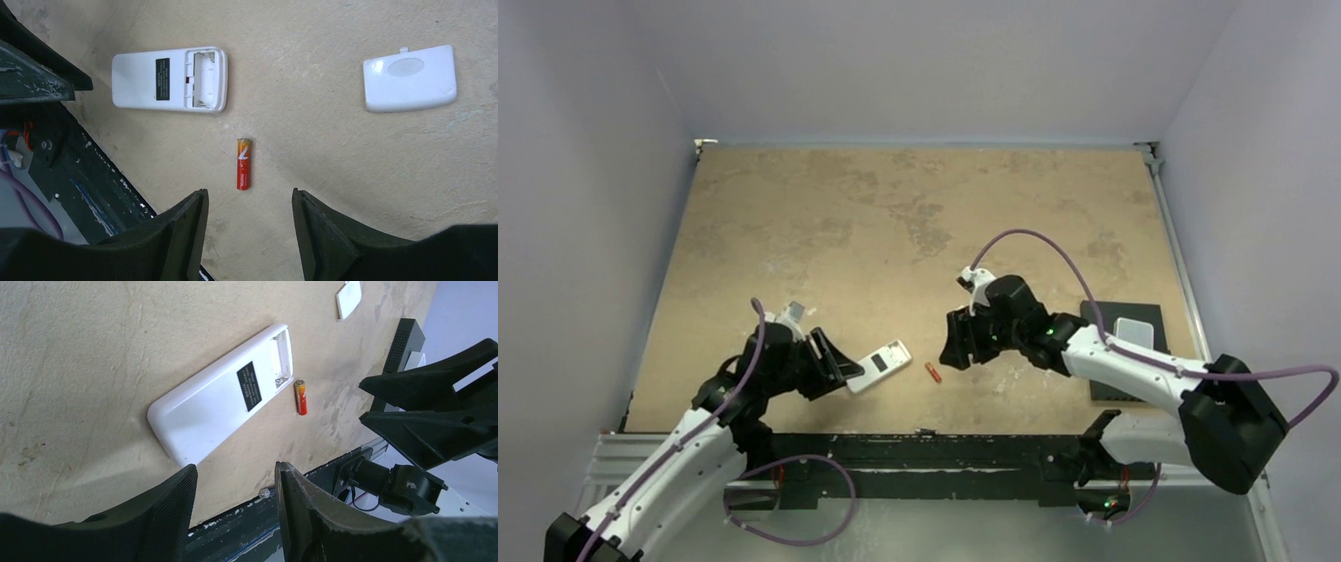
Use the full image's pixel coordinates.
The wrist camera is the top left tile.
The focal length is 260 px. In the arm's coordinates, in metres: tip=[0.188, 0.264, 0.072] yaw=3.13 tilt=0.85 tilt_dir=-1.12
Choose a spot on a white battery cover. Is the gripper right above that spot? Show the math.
White battery cover: at (409, 77)
Spot straight below the gripper: (285, 171)
Offset right in the picture ~ 0.081 m
Offset up in the picture ~ 0.067 m
Picture right, in the arm's axes = (cos(yaw), sin(yaw)) = (cos(3.13), sin(3.13)) = (-1.000, 0.012)
Picture up, in the arm's axes = (-sin(yaw), cos(yaw)) = (-0.012, -1.000)
Move = offset right * picture right + offset up * picture up = 0.081 * (-1.000, 0.012) + 0.067 * (-0.012, -1.000) = (-0.082, -0.066) m
New position = tip + move = (0.188, 0.264) + (-0.082, -0.066) = (0.106, 0.198) m
Length of the move = sqrt((-0.082)**2 + (-0.066)**2) = 0.105 m
Lined up (within 0.02 m)? 0.105 >= 0.02, so no
